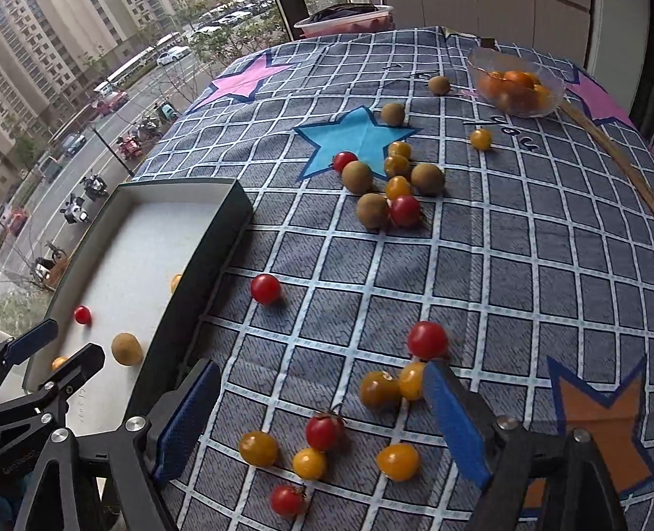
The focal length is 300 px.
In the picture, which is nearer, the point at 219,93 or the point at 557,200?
the point at 557,200

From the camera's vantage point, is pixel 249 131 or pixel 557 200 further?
pixel 249 131

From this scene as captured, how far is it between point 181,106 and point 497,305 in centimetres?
386.9

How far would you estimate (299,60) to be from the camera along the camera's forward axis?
1.487ft

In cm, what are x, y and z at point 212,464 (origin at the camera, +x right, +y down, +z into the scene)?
(-7.6, 13.2, 15.4)

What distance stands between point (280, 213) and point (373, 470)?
0.678ft

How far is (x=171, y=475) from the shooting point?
0.189ft

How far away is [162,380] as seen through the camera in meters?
0.181

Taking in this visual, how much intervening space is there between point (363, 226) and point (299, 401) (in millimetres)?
130

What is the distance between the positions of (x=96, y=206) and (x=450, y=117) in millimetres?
3454

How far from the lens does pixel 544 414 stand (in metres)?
0.126

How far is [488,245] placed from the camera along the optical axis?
192mm

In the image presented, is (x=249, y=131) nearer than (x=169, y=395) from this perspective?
No

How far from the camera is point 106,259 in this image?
11.20 inches

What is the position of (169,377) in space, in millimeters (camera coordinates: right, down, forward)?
(-118, 83, 188)

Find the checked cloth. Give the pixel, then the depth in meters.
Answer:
(496,244), 0.191 meters

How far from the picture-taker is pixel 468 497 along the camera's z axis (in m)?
0.114

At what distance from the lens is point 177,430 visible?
6.8cm
